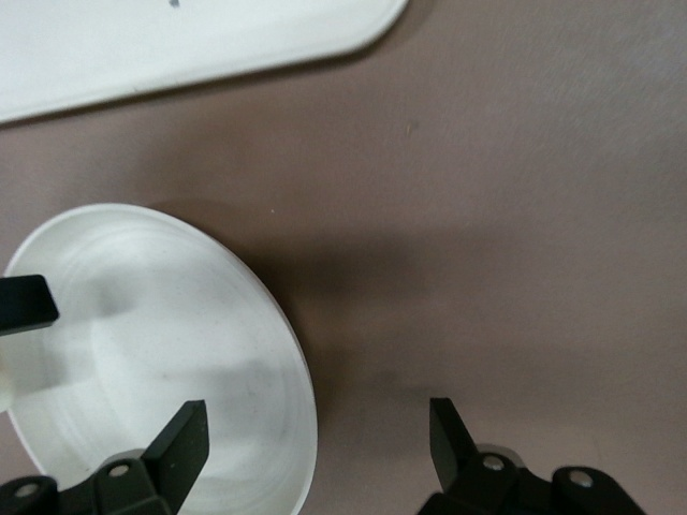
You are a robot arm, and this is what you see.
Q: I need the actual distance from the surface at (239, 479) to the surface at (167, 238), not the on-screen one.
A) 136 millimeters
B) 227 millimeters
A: A
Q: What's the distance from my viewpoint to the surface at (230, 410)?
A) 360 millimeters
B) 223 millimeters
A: B
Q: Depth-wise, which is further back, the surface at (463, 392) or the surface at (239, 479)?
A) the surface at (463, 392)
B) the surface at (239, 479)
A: B
